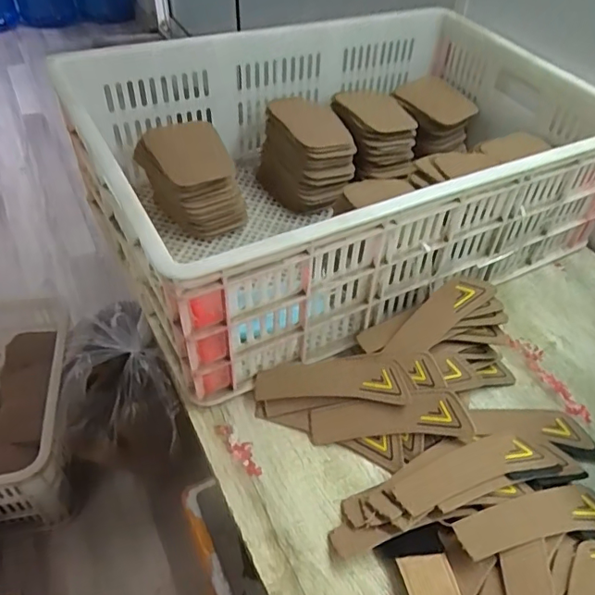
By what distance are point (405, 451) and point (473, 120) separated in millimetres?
609

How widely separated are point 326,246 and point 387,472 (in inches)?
8.65

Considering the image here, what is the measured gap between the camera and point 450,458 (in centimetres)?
46.9

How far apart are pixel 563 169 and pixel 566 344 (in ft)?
0.68

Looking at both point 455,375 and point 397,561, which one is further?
point 455,375

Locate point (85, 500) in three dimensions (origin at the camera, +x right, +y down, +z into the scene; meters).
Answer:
(-0.402, 0.386, 1.017)

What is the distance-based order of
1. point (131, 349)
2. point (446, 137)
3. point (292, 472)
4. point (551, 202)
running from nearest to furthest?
point (292, 472) < point (551, 202) < point (446, 137) < point (131, 349)

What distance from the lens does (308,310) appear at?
1.767ft

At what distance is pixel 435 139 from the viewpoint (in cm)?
88.5

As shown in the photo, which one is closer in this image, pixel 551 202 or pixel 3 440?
pixel 551 202

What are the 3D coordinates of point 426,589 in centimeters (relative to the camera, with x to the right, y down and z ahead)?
(10.1, 23.0, 39.9)

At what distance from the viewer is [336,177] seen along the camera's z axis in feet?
2.56

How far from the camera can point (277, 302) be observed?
496mm

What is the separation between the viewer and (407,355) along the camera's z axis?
0.54 metres

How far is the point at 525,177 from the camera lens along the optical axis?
0.57m

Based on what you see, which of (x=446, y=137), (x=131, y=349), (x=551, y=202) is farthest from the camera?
(x=131, y=349)

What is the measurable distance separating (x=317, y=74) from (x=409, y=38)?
17.2 centimetres

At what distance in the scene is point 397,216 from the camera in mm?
491

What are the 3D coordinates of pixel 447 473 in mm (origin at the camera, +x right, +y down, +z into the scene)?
(132, 155, 453)

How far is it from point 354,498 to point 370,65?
2.351ft

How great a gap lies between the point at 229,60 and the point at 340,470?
22.72 inches

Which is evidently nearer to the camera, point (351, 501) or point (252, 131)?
point (351, 501)

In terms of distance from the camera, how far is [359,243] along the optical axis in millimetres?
505
